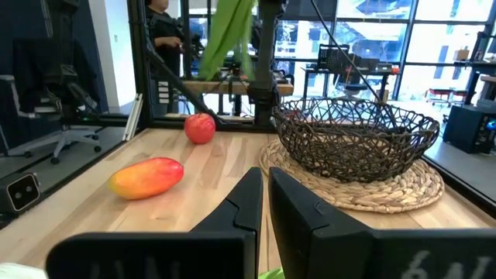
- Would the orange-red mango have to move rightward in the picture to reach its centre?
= yes
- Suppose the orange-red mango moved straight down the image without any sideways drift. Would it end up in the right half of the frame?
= no
